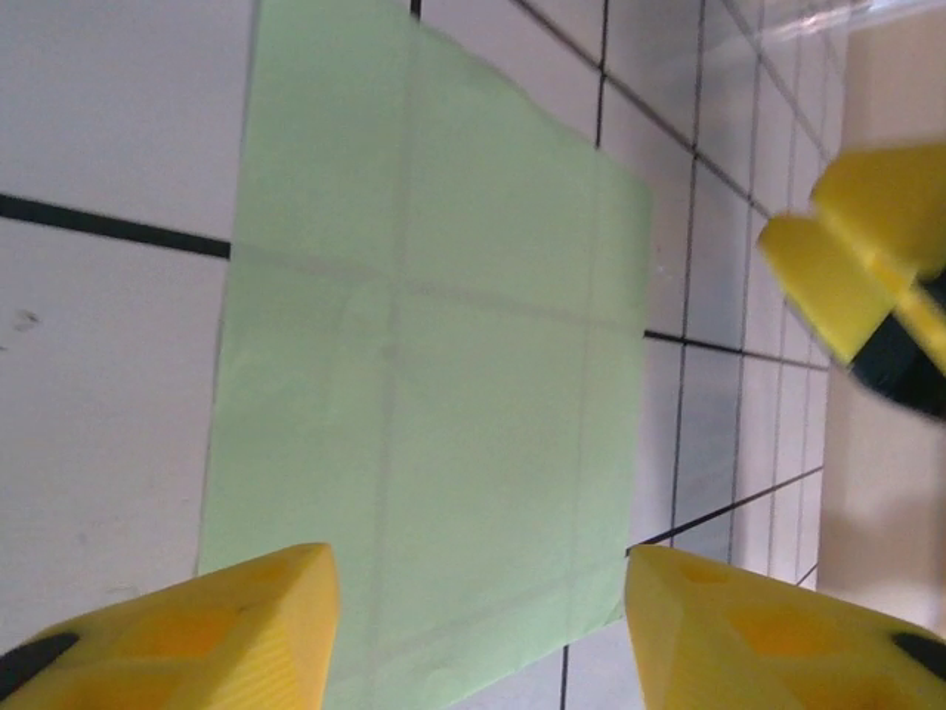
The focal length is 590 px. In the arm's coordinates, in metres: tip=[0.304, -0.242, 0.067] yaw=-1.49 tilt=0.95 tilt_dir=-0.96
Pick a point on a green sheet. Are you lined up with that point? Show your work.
Green sheet: at (432, 343)
Going straight down, the gripper lands at: (276, 504)
Error right in the picture: about 0.049 m
Error up in the picture: about 0.035 m
Picture right, in the arm's axes = (cos(yaw), sin(yaw)) = (cos(-1.49), sin(-1.49)) = (0.081, -0.997)
Picture up, in the arm's axes = (-sin(yaw), cos(yaw)) = (0.997, 0.081)
Move = error right * picture right + error up * picture up = 0.049 * (0.081, -0.997) + 0.035 * (0.997, 0.081) = (0.039, -0.046) m
Goal = tip + move = (0.304, -0.242) + (0.039, -0.046) = (0.343, -0.288) m
Distance to move = sqrt(0.039^2 + (-0.046)^2) = 0.060 m
Lined up (within 0.02 m)? 0.060 >= 0.02, so no
